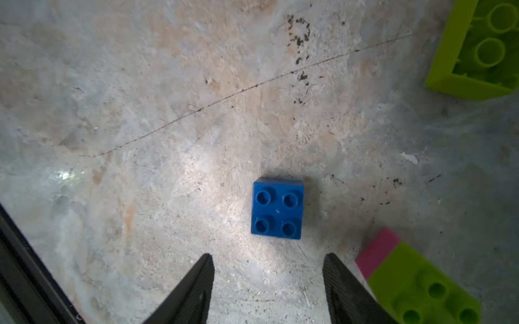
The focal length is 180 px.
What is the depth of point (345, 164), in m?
0.124
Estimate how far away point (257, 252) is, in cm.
13.5
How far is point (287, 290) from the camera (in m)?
0.134
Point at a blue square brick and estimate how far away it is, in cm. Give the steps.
Location: (276, 208)
Edges: (252, 206), (303, 210)
Size in pixels = sqrt((303 - 252)^2 + (210 - 206)^2) = 51 px
Real size ≈ 3.1 cm
Distance = focal length * real size / size in pixels = 180 * 3.1 / 51 = 10.9 cm
